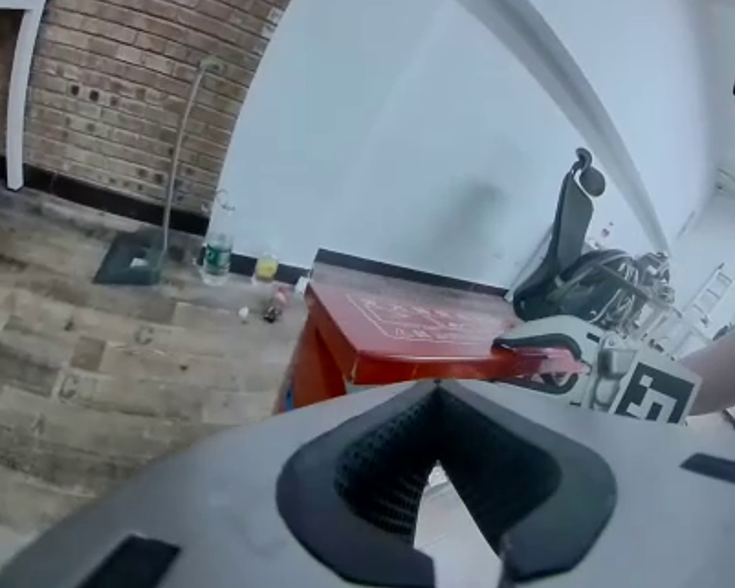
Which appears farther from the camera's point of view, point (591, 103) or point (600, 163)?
point (600, 163)

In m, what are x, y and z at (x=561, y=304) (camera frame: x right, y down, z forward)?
(0.772, 0.069, 0.953)

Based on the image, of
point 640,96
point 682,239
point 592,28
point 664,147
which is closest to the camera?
point 592,28

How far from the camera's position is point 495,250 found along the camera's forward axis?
1693 mm

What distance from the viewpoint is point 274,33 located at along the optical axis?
0.592m

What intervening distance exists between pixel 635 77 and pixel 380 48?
1627 millimetres

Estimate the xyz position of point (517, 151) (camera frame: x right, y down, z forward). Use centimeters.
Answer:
(79.0, -76.5, 121.5)

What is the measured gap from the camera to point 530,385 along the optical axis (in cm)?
25.1

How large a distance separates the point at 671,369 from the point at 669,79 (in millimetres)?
2513

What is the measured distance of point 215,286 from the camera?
99.1cm

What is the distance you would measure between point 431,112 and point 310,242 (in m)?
0.749

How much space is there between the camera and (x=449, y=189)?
1289 millimetres

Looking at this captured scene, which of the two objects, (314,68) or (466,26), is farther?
(466,26)

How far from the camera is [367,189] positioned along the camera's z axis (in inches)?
46.76

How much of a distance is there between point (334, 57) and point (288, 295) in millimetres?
863

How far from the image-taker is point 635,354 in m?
0.168

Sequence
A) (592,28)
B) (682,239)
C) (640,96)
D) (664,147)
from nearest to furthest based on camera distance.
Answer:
(592,28) < (640,96) < (664,147) < (682,239)

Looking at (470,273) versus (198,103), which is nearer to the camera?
(198,103)

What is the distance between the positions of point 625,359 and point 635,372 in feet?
0.046

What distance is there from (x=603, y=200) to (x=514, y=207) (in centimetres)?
106.9

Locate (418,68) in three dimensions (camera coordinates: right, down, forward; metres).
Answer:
(0.164, -0.881, 0.862)

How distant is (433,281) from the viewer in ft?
5.567

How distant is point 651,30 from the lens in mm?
616
